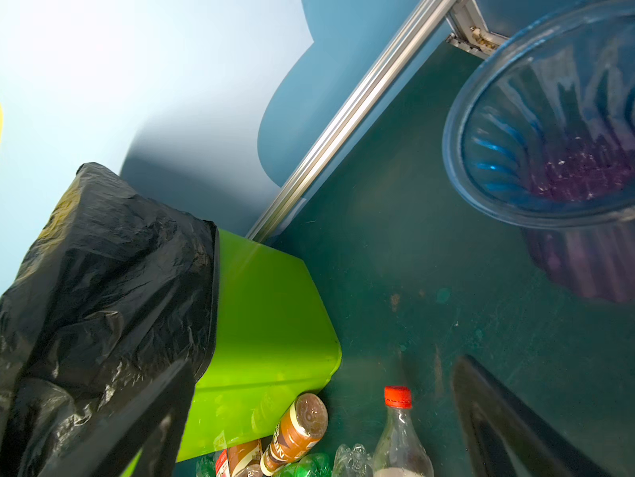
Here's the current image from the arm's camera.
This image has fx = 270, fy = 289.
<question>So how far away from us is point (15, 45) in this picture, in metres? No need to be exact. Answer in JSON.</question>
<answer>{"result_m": 0.30}</answer>
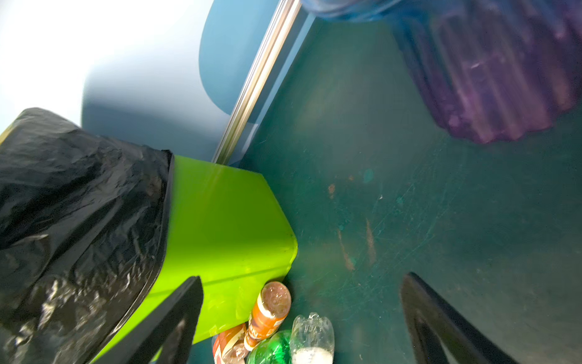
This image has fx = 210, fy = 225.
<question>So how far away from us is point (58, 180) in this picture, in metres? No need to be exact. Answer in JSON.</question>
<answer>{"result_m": 0.23}</answer>
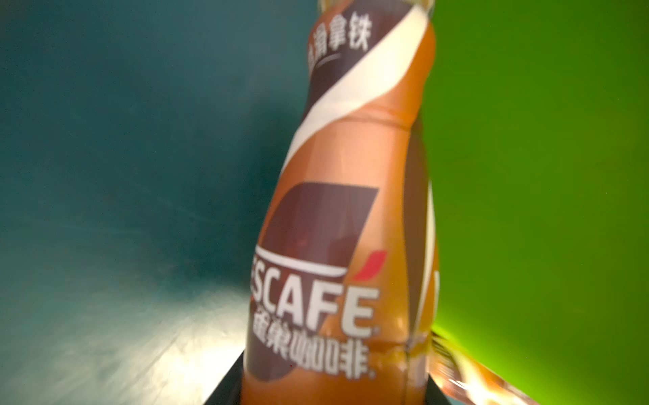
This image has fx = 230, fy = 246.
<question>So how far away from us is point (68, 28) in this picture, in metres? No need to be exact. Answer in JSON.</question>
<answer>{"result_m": 0.09}</answer>
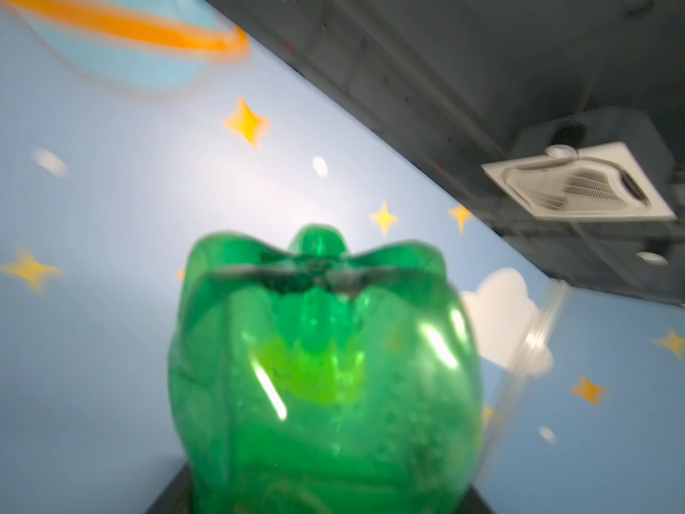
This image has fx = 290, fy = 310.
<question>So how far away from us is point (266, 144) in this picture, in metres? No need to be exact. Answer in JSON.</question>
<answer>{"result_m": 0.43}</answer>
